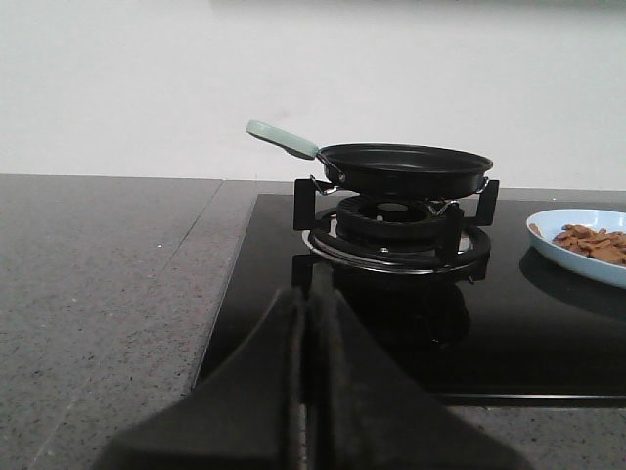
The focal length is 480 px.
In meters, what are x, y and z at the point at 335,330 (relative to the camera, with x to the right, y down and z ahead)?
(0.004, 0.024, 0.097)

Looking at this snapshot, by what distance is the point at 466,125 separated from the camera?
2.402ft

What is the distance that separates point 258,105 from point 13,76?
0.349 metres

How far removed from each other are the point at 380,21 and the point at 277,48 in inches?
5.96

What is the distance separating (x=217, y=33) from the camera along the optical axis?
26.78 inches

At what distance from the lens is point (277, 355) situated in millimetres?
85

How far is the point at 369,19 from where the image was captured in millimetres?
680

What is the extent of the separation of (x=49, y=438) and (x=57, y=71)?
604 millimetres

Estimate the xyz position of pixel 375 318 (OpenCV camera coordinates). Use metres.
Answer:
(0.043, 0.074, 0.339)

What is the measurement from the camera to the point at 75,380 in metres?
0.269

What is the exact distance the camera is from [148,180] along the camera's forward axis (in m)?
0.731

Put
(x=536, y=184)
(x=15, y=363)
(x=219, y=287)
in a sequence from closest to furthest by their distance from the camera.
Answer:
(x=15, y=363) → (x=219, y=287) → (x=536, y=184)

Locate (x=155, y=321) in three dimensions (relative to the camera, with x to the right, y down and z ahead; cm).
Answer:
(-10.9, 7.4, 33.1)

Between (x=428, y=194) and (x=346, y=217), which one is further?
(x=346, y=217)

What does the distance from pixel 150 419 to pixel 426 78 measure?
2.327ft

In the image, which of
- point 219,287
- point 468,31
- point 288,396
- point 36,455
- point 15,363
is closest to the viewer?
point 288,396

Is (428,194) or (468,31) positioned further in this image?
(468,31)

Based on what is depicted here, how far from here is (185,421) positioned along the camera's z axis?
6.2cm

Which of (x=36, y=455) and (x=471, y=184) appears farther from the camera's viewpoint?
(x=471, y=184)

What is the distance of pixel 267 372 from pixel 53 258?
1.384ft

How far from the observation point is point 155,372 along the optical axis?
278 mm

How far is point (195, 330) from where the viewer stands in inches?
12.66

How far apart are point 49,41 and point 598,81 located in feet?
2.602
